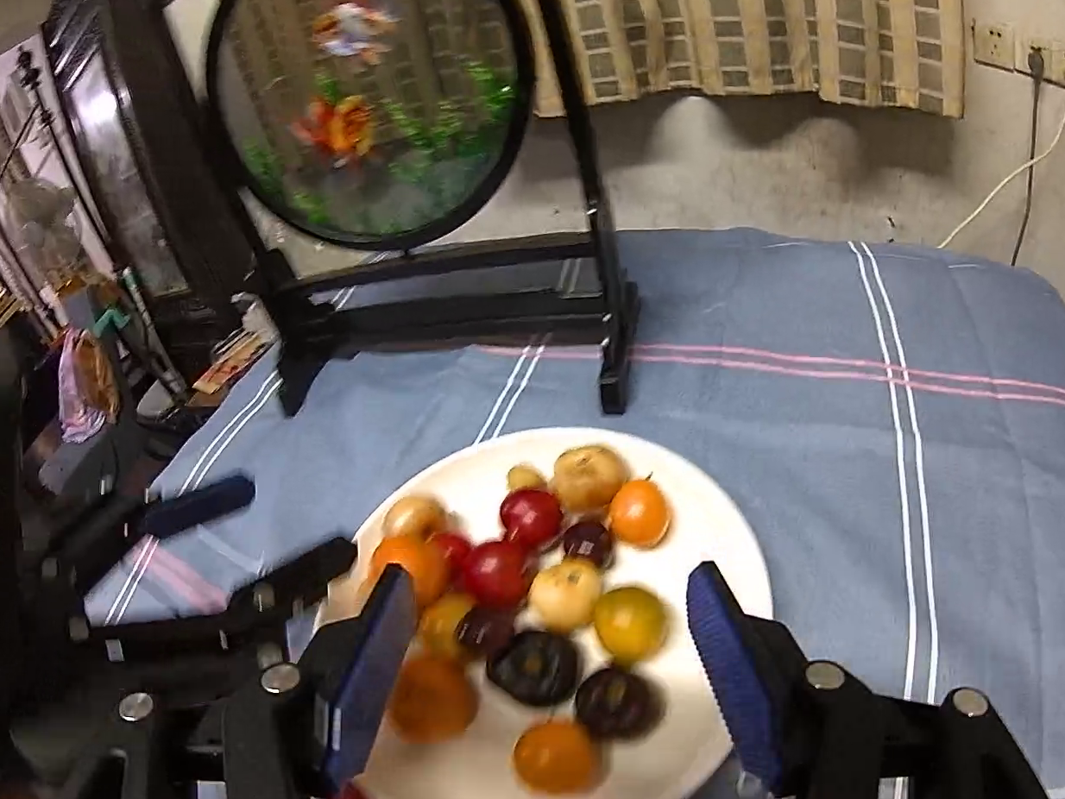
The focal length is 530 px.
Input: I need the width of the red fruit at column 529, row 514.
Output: 1.4 in
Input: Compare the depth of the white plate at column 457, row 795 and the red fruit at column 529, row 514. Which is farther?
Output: The red fruit
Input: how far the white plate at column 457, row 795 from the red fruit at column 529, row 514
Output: 6.4 in
